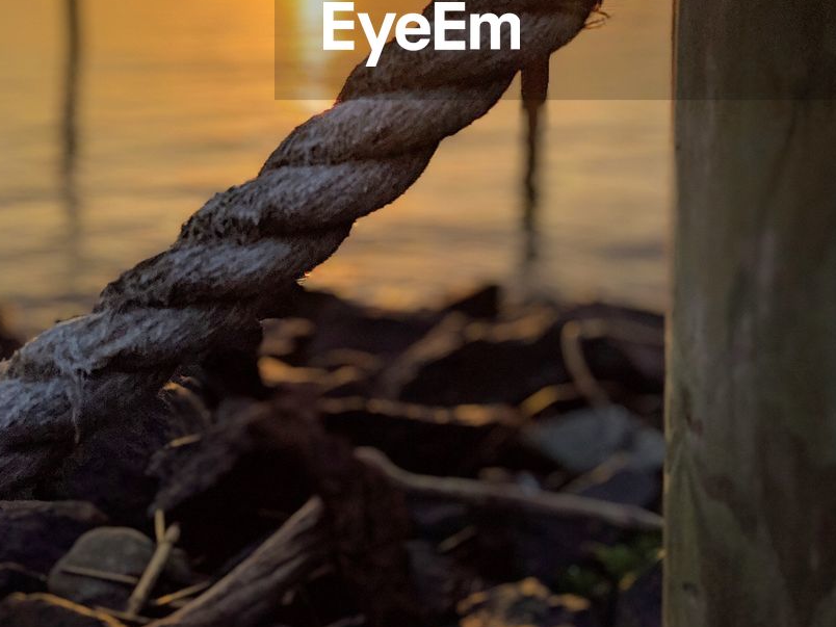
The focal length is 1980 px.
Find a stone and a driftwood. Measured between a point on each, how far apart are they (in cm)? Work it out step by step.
Stone: pixel (425, 434), depth: about 346.8 cm
Driftwood: pixel (513, 495), depth: about 328.2 cm
Difference across the image: about 15.6 cm
Depth difference = 346.8 - 328.2 = 18.6 cm
Total distance = sqrt(difference across the image^2 + depth difference^2) = sqrt(15.6^2 + 18.6^2) = 24.3 cm
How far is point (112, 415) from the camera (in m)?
2.03
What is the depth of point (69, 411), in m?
2.01
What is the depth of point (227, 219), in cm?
203.8
